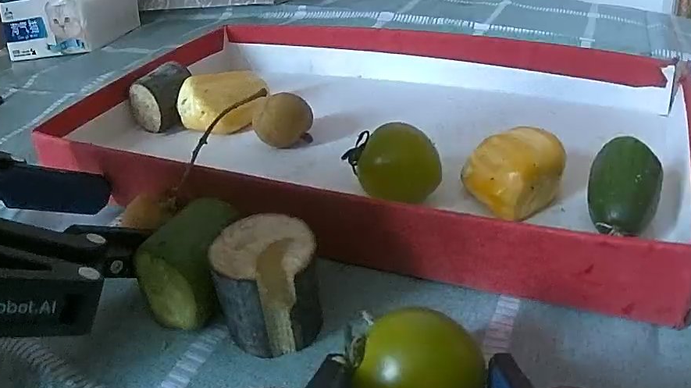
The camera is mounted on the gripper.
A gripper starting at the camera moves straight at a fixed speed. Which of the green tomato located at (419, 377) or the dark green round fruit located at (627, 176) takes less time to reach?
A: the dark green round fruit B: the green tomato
B

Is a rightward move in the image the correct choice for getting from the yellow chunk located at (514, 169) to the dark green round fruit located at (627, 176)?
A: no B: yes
B

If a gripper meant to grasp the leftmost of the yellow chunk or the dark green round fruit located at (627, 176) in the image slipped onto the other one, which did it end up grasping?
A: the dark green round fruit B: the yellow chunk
A

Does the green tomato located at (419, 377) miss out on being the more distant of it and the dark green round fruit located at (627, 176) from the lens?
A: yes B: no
A

